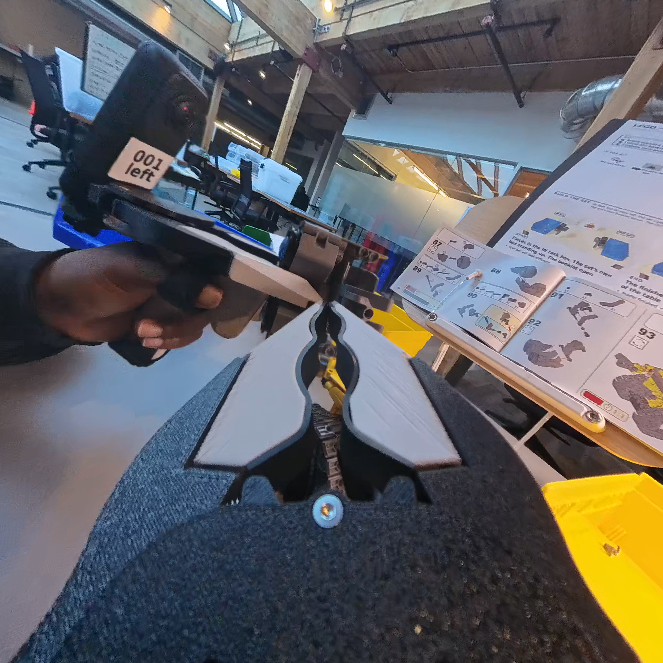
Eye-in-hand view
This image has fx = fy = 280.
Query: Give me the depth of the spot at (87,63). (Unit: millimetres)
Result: 1499 millimetres
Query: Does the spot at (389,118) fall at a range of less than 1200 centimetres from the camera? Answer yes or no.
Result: Yes
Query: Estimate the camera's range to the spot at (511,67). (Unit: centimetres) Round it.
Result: 344 centimetres
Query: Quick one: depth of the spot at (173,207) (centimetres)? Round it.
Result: 19 centimetres
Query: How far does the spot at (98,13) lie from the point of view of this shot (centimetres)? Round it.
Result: 469 centimetres
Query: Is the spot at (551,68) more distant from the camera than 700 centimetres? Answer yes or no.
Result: No
